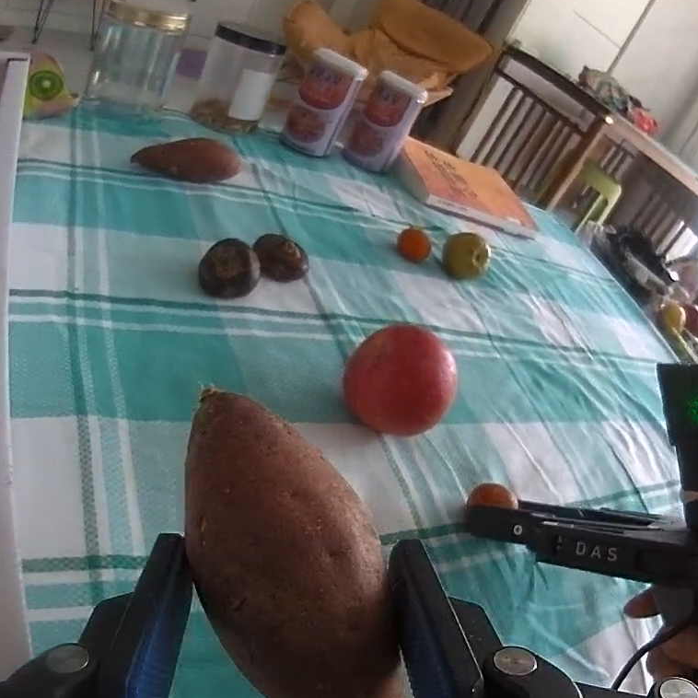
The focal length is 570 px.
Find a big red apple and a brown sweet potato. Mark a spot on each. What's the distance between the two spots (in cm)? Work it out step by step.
Big red apple: pixel (403, 371), depth ≈ 31.5 cm
Brown sweet potato: pixel (281, 537), depth ≈ 10.3 cm
Difference across the image ≈ 8.0 cm
Depth difference = 31.5 − 10.3 = 21.2 cm
Distance = √(difference across the image² + depth difference²) = √(8.0² + 21.2²) = 22.7 cm
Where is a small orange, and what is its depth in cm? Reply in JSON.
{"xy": [413, 242], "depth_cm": 51.8}
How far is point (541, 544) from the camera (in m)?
0.243
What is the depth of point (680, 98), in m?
2.471
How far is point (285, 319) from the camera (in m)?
0.391
